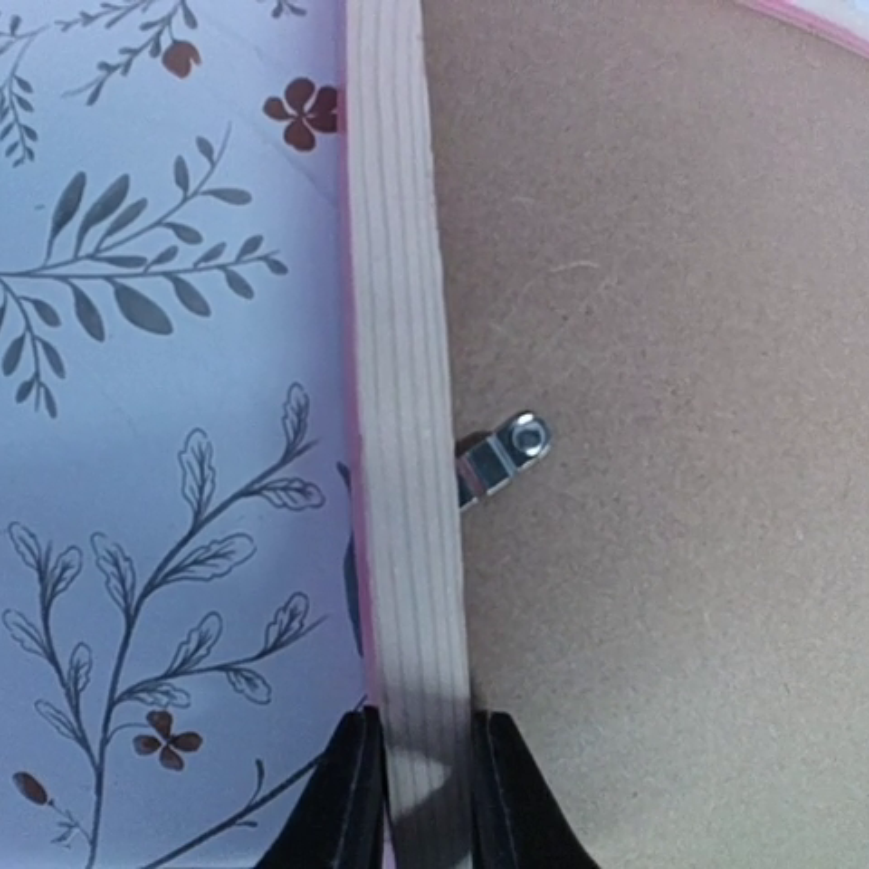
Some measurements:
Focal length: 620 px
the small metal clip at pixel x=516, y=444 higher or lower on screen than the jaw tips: higher
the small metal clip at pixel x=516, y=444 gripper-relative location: right by 0.6 inches, up by 1.4 inches, forward by 1.5 inches
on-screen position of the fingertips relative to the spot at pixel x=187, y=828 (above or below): above
